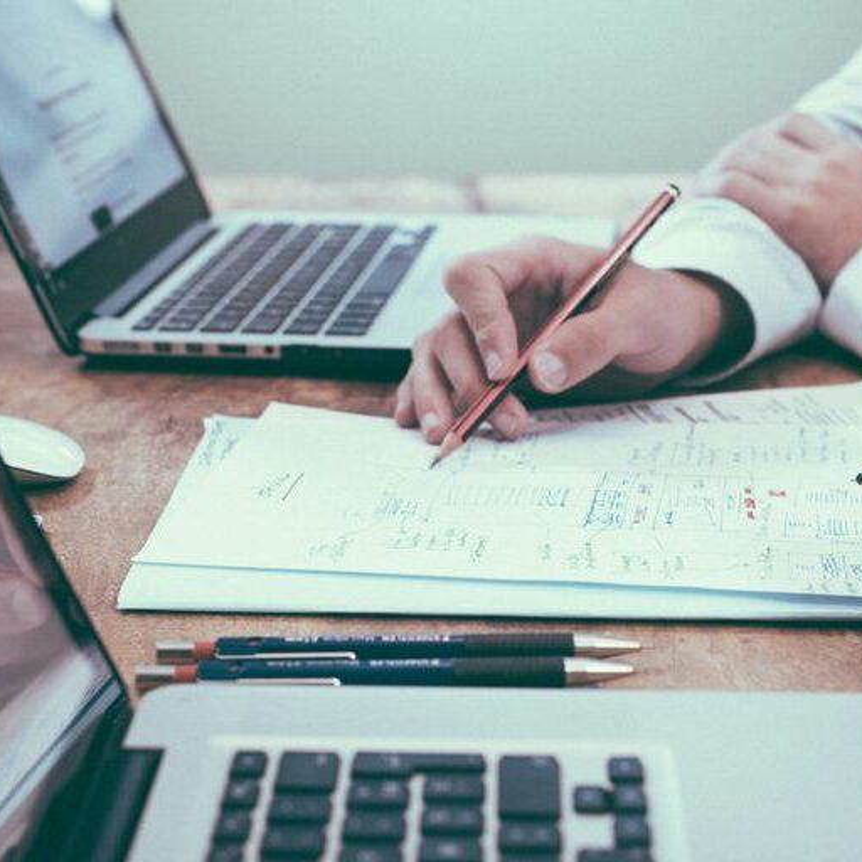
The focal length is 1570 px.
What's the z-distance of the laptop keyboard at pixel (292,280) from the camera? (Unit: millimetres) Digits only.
746
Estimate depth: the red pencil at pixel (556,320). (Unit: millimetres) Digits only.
606
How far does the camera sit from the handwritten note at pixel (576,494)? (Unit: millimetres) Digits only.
543
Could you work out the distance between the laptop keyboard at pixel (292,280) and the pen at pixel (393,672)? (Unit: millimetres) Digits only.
336
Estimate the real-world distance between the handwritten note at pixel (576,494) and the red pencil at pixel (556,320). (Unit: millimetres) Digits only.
90
